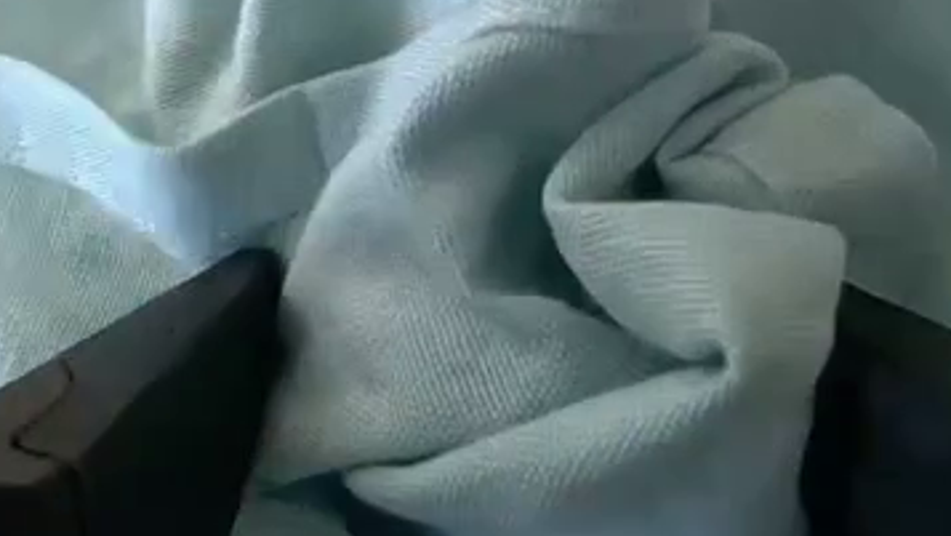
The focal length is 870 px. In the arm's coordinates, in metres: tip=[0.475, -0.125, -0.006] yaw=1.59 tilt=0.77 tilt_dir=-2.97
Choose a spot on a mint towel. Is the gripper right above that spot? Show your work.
Mint towel: pixel (648, 270)
Spot straight below the gripper: (517, 294)
Error right in the picture: about 0.014 m
Error up in the picture: about -0.005 m, ignoring height (the point only appears above the landing spot because of the viewpoint)
Picture right, in the arm's axes = (cos(yaw), sin(yaw)) = (cos(1.59), sin(1.59)) = (-0.019, 1.000)
Picture up, in the arm's axes = (-sin(yaw), cos(yaw)) = (-1.000, -0.019)
Move = error right * picture right + error up * picture up = 0.014 * (-0.019, 1.000) + (-0.005) * (-1.000, -0.019) = (0.005, 0.014) m
Target = tip + move = (0.475, -0.125) + (0.005, 0.014) = (0.480, -0.111) m
Distance to move = sqrt(0.005^2 + 0.014^2) = 0.015 m
Lined up (within 0.02 m)? 0.015 < 0.02, so yes
